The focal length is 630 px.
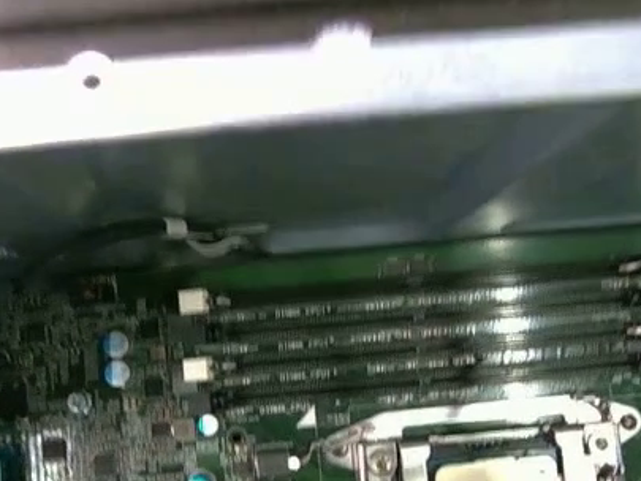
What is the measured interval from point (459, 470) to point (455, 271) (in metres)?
0.06

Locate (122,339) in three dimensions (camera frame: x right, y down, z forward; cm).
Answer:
(-6.2, 3.1, 19.0)

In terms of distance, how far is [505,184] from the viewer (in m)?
0.15

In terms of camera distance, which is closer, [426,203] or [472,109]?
[472,109]

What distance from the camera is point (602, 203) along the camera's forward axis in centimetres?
18.4

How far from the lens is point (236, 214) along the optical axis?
0.539 ft

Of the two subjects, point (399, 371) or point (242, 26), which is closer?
point (242, 26)

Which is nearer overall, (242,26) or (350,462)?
(242,26)

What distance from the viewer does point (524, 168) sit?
139mm

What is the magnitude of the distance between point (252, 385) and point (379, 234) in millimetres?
63

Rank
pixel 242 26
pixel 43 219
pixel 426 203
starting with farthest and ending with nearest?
pixel 426 203, pixel 43 219, pixel 242 26

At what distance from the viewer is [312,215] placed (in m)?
0.17

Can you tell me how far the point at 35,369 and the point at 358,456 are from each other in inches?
4.27

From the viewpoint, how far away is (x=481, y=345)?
206mm

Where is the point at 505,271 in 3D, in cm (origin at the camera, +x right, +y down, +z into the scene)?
(6.0, 1.0, 21.1)

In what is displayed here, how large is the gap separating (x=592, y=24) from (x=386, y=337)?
15.1 centimetres

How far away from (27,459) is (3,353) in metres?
0.04

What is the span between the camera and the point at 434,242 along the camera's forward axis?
0.21m

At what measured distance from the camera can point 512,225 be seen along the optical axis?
7.90 inches

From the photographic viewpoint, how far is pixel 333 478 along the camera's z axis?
0.644ft

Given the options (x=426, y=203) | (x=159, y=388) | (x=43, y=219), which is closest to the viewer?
(x=43, y=219)

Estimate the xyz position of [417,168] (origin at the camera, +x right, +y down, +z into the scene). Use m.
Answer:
(0.020, -0.015, 0.136)

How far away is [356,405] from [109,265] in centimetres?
9.2
